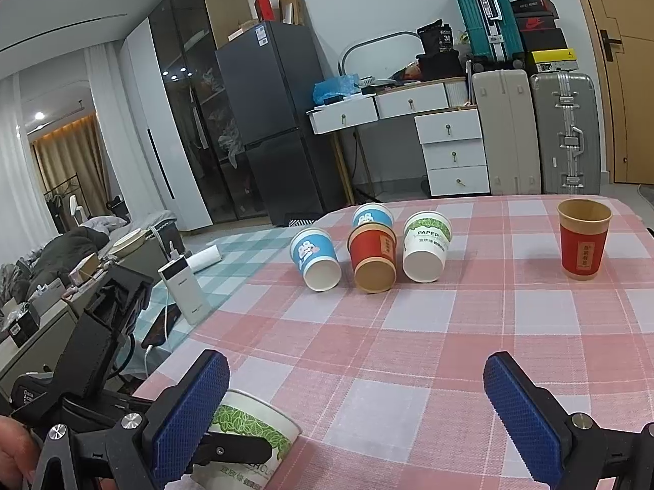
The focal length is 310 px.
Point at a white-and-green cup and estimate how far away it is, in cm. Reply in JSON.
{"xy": [242, 413], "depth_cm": 20.7}
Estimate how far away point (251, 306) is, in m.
0.473
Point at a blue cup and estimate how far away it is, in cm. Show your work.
Location: (312, 251)
Edges: (298, 268), (334, 250)
Span in the image = √((334 − 298)² + (268 − 250)²) = 40 px
True span ≈ 5.9 cm
Distance = focal length × true span ÷ span in the image = 310 × 5.9 ÷ 40 = 45.7 cm
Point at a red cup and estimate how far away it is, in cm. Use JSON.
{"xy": [576, 258], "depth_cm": 30.5}
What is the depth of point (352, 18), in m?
1.671
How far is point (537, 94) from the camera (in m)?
1.170
